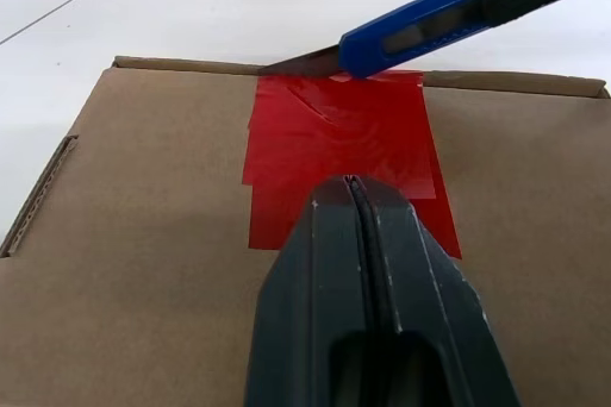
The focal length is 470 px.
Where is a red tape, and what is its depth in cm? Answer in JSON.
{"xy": [338, 132], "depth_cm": 12.0}
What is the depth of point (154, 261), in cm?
9.4
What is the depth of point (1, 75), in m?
0.21
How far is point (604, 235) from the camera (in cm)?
10.2
